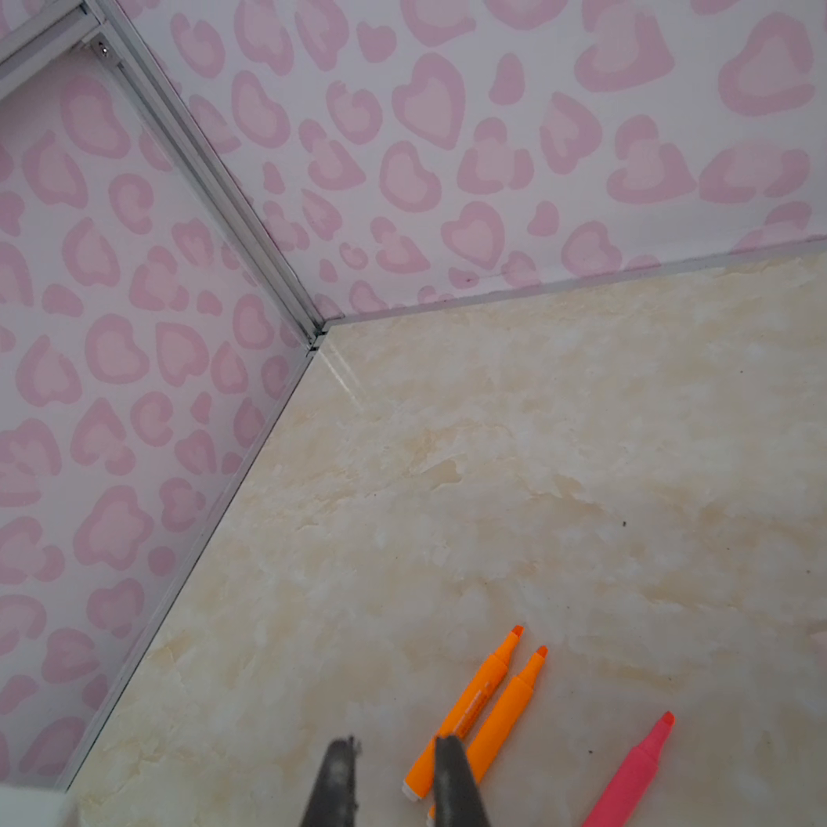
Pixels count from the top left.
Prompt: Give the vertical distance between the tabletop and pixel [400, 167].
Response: 142 millimeters

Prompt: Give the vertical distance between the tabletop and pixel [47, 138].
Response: 331 millimeters

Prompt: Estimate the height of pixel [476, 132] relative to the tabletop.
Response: 149 millimeters

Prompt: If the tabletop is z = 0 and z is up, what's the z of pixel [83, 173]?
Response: 293 millimeters

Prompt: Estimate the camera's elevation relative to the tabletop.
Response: 347 millimeters

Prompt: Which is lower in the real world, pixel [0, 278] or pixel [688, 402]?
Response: pixel [688, 402]

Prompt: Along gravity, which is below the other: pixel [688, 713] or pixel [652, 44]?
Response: pixel [688, 713]

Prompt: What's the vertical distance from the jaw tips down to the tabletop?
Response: 255 millimeters

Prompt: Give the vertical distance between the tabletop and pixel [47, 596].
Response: 72 millimeters

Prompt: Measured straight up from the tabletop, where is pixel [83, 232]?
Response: 259 millimeters

